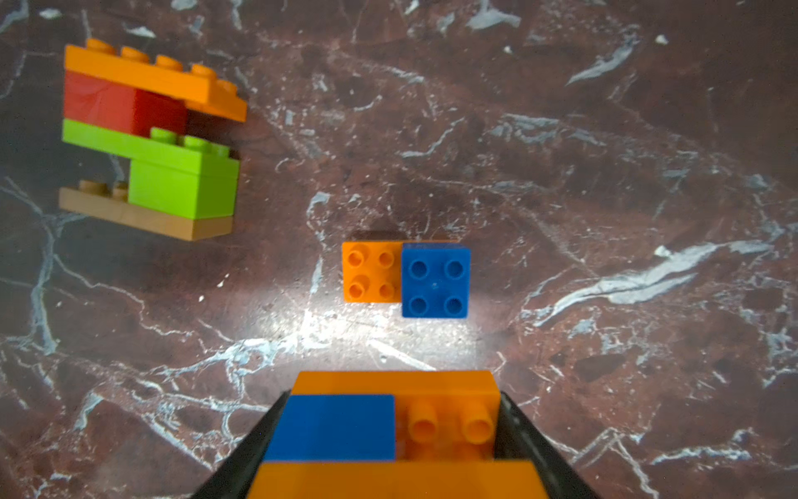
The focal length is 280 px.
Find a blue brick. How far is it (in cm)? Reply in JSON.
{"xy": [333, 428], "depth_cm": 7.4}
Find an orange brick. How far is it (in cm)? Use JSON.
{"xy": [372, 265], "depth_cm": 15.0}
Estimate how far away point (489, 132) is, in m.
0.15
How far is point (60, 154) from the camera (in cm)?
15.9
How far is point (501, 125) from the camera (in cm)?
14.8
